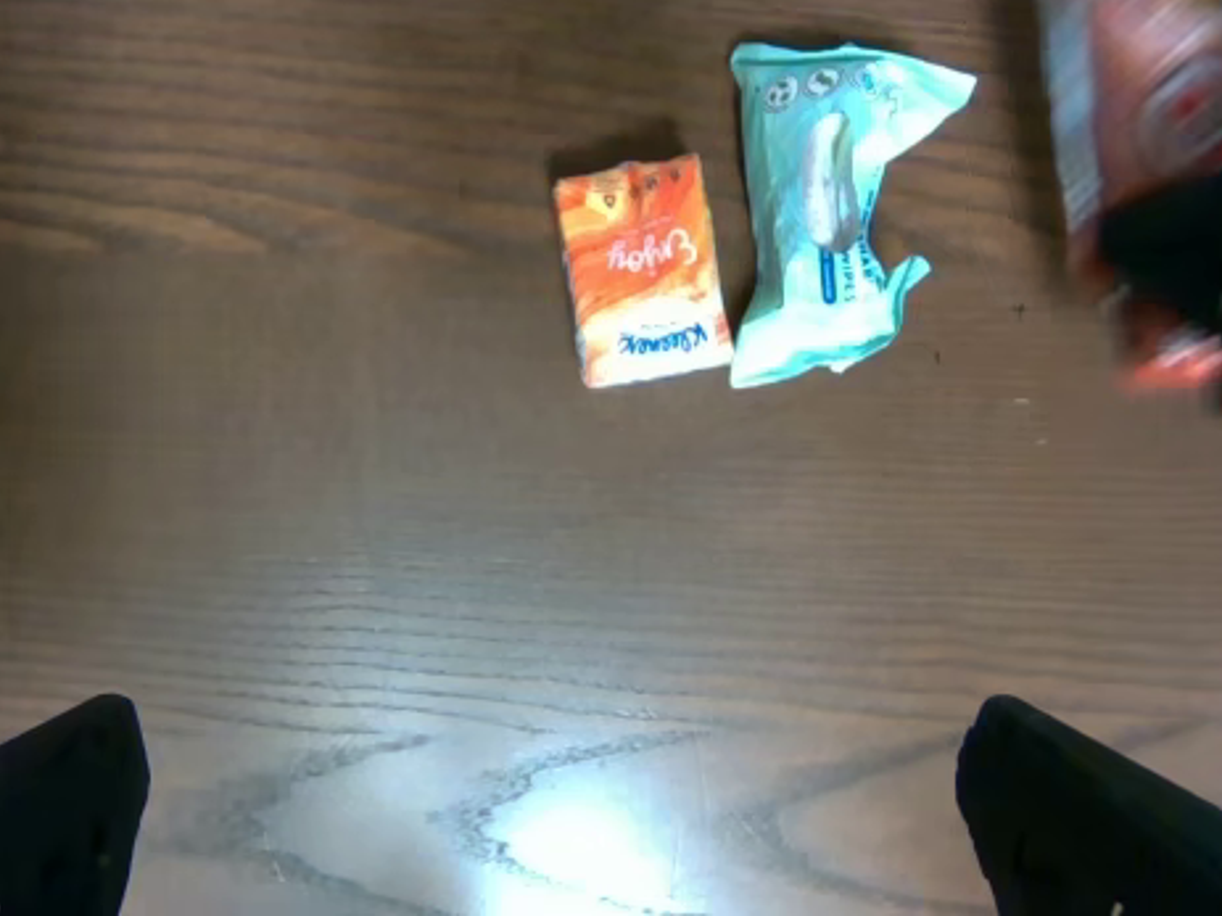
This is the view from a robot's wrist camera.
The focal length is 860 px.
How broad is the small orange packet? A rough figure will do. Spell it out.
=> Forty-nine millimetres.
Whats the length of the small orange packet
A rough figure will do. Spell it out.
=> Seventy-four millimetres.
